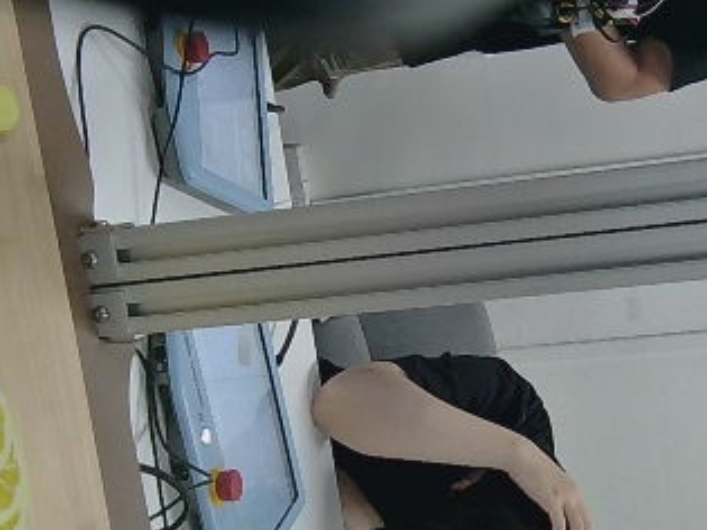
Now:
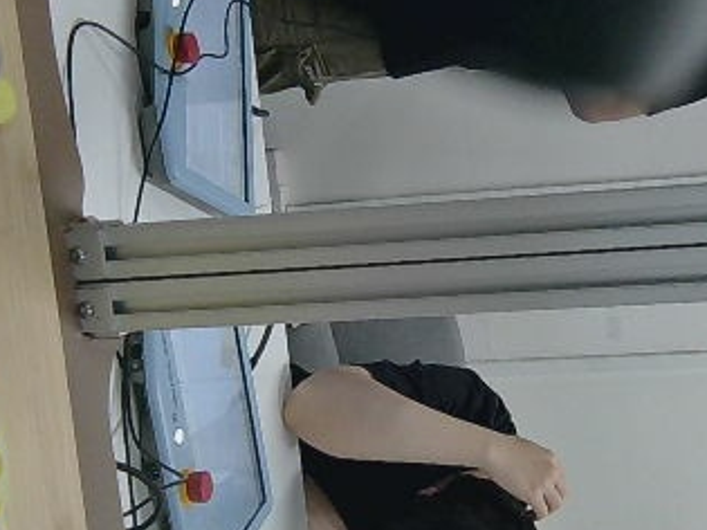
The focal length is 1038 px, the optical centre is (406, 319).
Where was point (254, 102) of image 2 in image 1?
[269, 98]
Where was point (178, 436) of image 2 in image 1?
[205, 436]
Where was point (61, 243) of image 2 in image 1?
[74, 248]
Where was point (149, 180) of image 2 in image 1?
[165, 181]
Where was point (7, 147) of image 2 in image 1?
[12, 154]
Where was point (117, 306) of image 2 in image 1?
[132, 309]
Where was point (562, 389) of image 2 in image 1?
[594, 372]
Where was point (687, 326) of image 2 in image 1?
out of view
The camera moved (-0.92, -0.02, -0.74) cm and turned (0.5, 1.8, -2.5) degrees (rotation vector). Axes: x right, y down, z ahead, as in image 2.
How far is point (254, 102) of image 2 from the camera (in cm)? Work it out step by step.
In image 1: (269, 98)
Lens distortion: small
Without the rotation = (269, 98) rotated by (-0.5, -1.8, 2.5) degrees = (246, 100)
Disparity in x = 246 - 254 = -8 px, too small to triangulate
Depth by eye ≈ 120.4 cm
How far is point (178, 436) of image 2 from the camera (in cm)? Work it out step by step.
In image 1: (205, 436)
Lens distortion: small
Without the rotation = (205, 436) rotated by (-0.5, -1.8, 2.5) degrees = (166, 436)
Disparity in x = 166 - 178 = -12 px
Pixels from centre = 166 - 406 = -240 px
Depth = (focal length * move right - pixels from centre * move ahead) / disparity = (1038 * (-0.92) - (-240) * (-0.74)) / (-12) = (-954.96 - 177.6) / (-12) = -1132.56 / (-12) = 94.4 cm
